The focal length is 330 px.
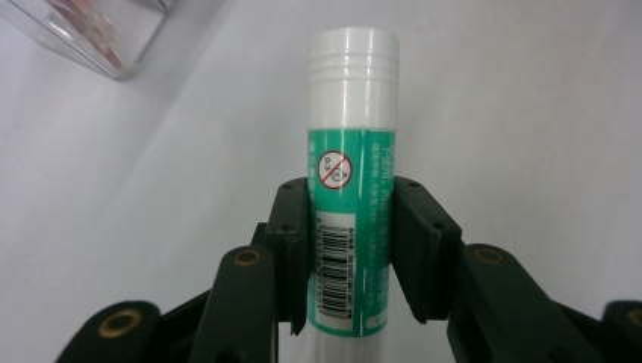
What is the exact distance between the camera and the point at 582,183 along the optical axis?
14.4cm

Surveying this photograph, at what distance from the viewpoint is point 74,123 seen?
159mm

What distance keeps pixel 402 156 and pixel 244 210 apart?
0.07m

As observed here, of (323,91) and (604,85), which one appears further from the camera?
(604,85)

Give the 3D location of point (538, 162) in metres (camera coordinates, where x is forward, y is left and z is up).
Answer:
(0.147, -0.098, 0.009)

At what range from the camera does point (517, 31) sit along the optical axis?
0.16 metres

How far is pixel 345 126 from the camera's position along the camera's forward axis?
2.80 inches

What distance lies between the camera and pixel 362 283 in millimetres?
77

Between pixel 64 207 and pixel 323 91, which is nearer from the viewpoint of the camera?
pixel 323 91

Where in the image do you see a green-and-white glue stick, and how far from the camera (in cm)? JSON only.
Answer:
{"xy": [352, 152], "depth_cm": 7.2}

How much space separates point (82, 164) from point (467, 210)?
17.9 centimetres

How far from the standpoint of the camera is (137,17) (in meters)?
0.16

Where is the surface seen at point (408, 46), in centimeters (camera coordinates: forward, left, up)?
(16.0, -4.2, 6.6)

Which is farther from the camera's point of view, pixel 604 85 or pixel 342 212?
pixel 604 85

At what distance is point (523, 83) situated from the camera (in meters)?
0.15

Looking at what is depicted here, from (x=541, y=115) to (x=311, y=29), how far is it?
0.12 meters

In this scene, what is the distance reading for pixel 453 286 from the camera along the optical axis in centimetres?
6.7

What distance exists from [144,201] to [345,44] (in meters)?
0.12
